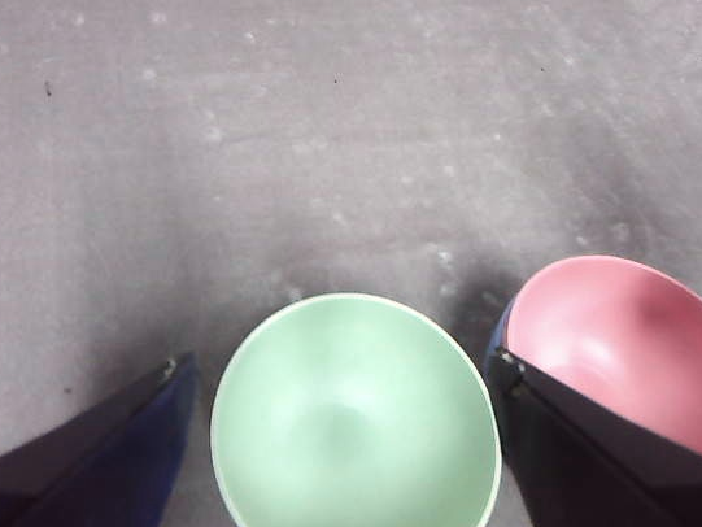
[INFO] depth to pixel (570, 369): 40.8 centimeters
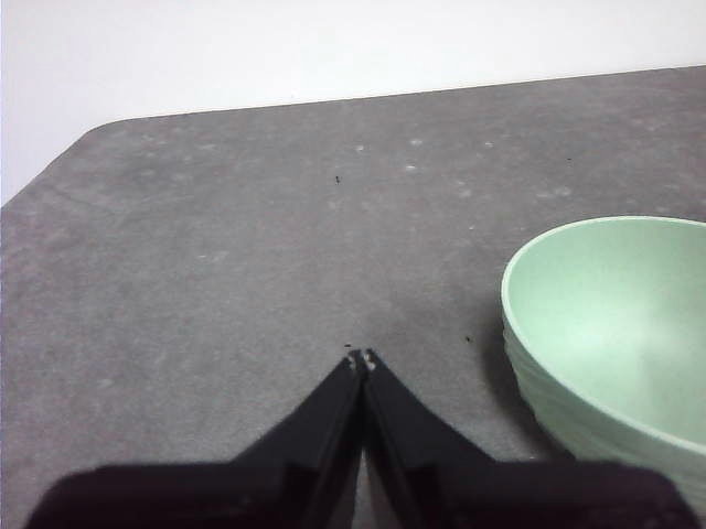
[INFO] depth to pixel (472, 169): 51.5 centimeters
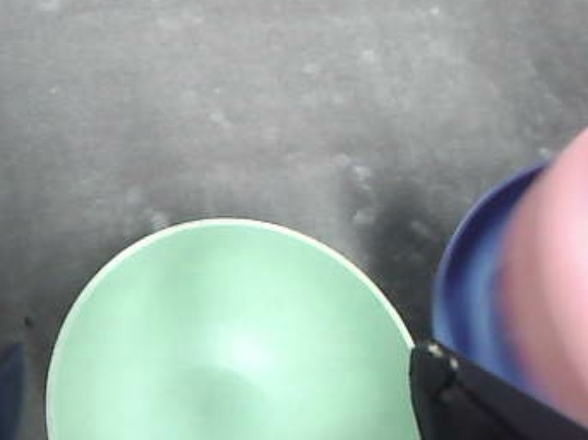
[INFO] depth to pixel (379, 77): 49.7 centimeters
